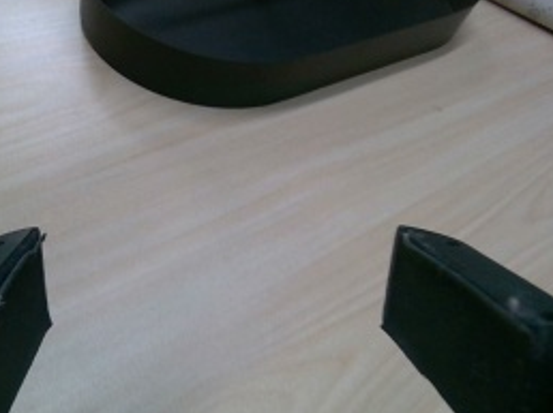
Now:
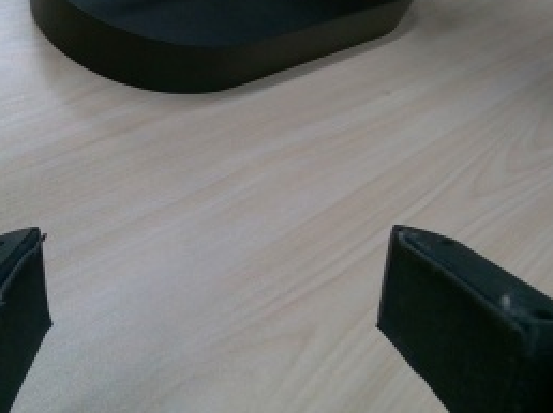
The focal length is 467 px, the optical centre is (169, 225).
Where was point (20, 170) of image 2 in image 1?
[66, 182]
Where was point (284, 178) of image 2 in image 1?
[327, 196]
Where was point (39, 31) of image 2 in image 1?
[88, 44]
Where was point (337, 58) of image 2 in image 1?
[386, 73]
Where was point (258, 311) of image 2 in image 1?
[296, 332]
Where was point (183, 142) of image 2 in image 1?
[226, 157]
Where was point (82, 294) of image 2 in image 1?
[122, 307]
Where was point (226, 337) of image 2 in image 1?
[263, 357]
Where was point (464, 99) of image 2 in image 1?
[522, 116]
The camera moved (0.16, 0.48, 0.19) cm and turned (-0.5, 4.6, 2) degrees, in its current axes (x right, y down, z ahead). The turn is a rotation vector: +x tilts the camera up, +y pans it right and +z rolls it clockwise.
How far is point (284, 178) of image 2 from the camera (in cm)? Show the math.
Match in image 1: (327, 196)
Lens distortion: small
With the camera's turn undone = (327, 196) rotated by (0.5, -4.6, -2) degrees = (285, 188)
Shift in y = 188 - 178 = 10 px
Pixels from centre = 188 - 225 = -37 px
Depth = (focal length × move down - pixels from centre × move ahead) / shift = (467 × 0.48 - (-37) × 0.19) / 10 = (224.16 - (-7.03)) / 10 = 231.19 / 10 = 23.1 cm
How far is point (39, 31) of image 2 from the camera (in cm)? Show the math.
Match in image 1: (88, 44)
Lens distortion: small
With the camera's turn undone = (88, 44) rotated by (0.5, -4.6, -2) degrees = (42, 40)
Shift in y = 40 - 31 = 9 px, too small to triangulate
Depth ≈ 24.8 cm
